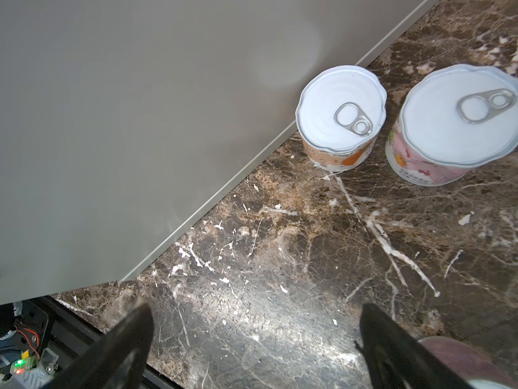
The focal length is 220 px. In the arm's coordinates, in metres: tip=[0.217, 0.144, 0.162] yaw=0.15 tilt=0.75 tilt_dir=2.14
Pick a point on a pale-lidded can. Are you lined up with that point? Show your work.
Pale-lidded can: pixel (341, 108)
Spot straight below the gripper: (304, 271)
Error right in the image ≈ 0.046 m
Error up in the image ≈ 0.134 m
Image right, in the arm's axes = (cos(yaw), sin(yaw)) = (cos(0.15), sin(0.15)) = (0.989, 0.149)
Image up, in the arm's axes = (-sin(yaw), cos(yaw)) = (-0.149, 0.989)
Move = error right · image right + error up · image up = 0.046 · (0.989, 0.149) + 0.134 · (-0.149, 0.989) = (0.026, 0.139) m
Target = tip + move = (0.217, 0.144) + (0.026, 0.139) = (0.243, 0.283) m
Length of the move = √(0.026² + 0.139²) = 0.141 m
Lined up (within 0.02 m)? 0.141 ≥ 0.02, so no
